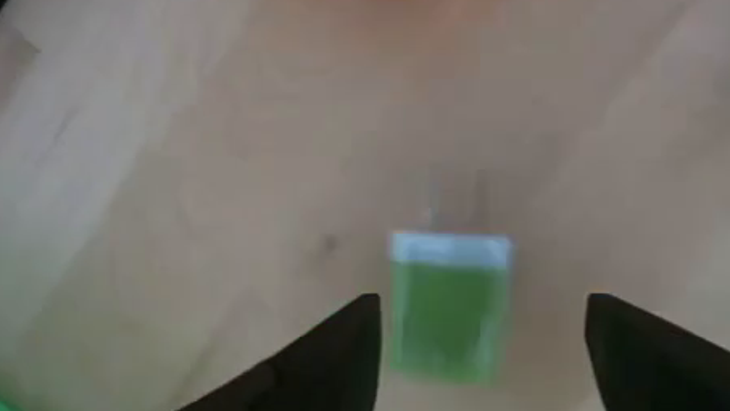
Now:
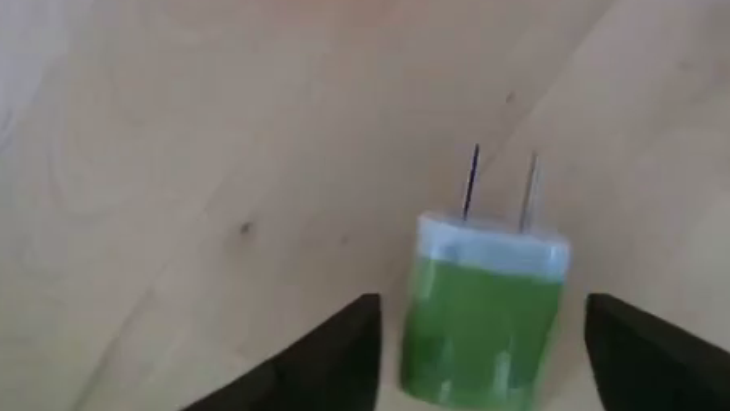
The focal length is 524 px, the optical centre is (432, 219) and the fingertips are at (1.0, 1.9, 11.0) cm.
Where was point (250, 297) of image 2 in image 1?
[326, 298]
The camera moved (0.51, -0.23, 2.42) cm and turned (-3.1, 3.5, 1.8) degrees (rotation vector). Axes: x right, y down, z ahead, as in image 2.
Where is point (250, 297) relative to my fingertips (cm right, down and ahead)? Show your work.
Match in image 1: (326, 298)
Lens distortion: small
Without the rotation = (326, 298) rotated by (3.1, -3.5, -1.8) degrees = (295, 274)
Shift in x = 295 - 250 = 45 px
Pixels from centre = 295 - 432 = -137 px
Depth = (focal length * move right - pixels from centre * move ahead) / shift = (524 * 0.51 - (-137) * 2.42) / 45 = (267.24 - (-331.54)) / 45 = 598.78 / 45 = 13.3 cm
Right of the camera = (x - centre x) * depth / focal length = (250 - 432) * 13.3 / 524 = -4.6 cm
Down from the camera = (y - centre y) * depth / focal length = (297 - 219) * 13.3 / 524 = 2.0 cm
Offset = (right, down, depth) - fingertips = (-4.6, 2.0, 13.3) - (1.0, 1.9, 11.0) = (-5.6, 0.1, 2.3) cm
Between the fingers? no
